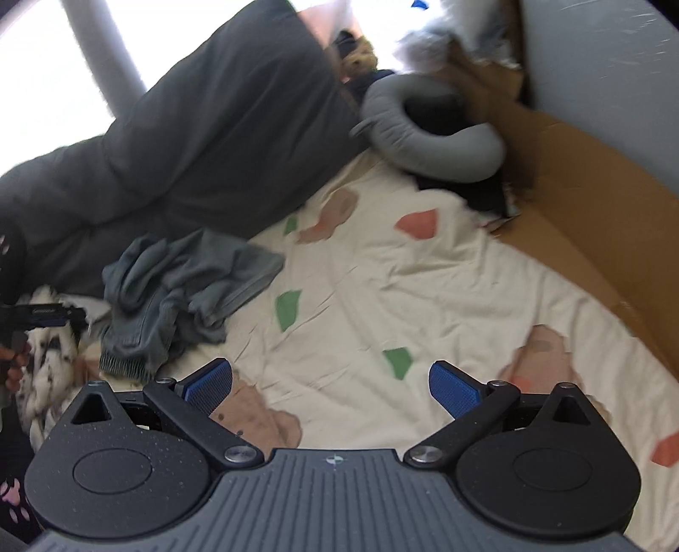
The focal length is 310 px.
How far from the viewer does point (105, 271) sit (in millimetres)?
489

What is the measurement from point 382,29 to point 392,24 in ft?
0.13

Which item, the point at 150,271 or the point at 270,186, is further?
the point at 270,186

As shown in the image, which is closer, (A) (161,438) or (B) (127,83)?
(A) (161,438)

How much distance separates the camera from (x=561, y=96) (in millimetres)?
364

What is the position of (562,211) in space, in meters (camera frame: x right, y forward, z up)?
(0.436, 0.482, 0.152)

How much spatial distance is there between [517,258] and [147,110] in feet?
2.48

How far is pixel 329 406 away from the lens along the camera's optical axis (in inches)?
16.35

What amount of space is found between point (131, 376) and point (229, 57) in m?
0.65

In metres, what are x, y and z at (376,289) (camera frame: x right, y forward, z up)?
(0.063, 0.504, 0.001)

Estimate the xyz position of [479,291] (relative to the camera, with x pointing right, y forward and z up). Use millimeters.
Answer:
(221, 455, -3)

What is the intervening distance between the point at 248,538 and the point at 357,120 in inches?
26.48

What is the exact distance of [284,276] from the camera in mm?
577

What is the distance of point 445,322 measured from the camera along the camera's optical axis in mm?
444

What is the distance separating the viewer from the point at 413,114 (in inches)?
21.90

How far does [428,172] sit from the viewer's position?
53.3cm

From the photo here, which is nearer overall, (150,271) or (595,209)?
(595,209)

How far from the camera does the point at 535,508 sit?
0.04 metres

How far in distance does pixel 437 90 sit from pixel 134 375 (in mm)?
851

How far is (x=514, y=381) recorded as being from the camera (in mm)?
357

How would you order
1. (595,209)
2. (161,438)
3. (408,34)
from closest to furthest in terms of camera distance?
(161,438) → (595,209) → (408,34)

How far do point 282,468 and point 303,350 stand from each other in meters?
0.43

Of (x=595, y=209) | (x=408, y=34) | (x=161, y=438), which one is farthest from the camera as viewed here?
(x=408, y=34)
